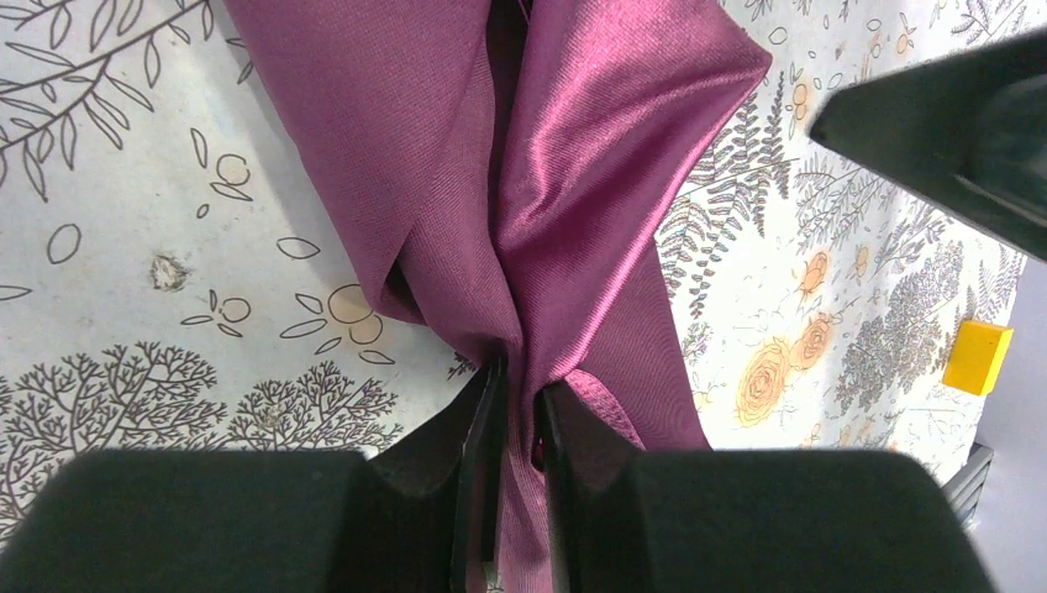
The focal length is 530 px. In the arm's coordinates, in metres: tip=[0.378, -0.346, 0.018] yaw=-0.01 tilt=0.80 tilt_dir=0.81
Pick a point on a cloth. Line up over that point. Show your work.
Cloth: pixel (495, 203)
Going straight down, the gripper lands at: (504, 360)
Error right in the picture ≈ -0.012 m
Error up in the picture ≈ 0.048 m
Picture right, in the arm's axes = (cos(yaw), sin(yaw)) = (cos(-0.01), sin(-0.01)) = (1.000, -0.010)
Picture up, in the arm's axes = (-sin(yaw), cos(yaw)) = (0.010, 1.000)
Move = error right * picture right + error up * picture up = -0.012 * (1.000, -0.010) + 0.048 * (0.010, 1.000) = (-0.012, 0.048) m
New position = tip + move = (0.378, -0.346) + (-0.012, 0.048) = (0.366, -0.298) m
Distance to move = sqrt((-0.012)^2 + 0.048^2) = 0.049 m
Lined up already (within 0.02 m)? 0.049 >= 0.02, so no
